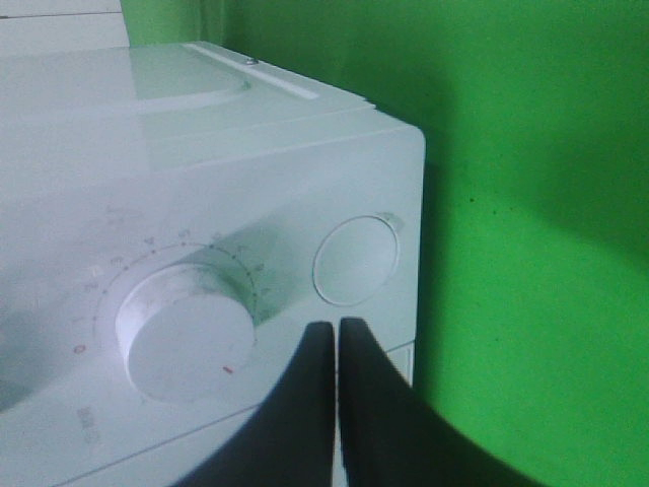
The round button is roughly 3 cm across.
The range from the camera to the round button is 17 cm.
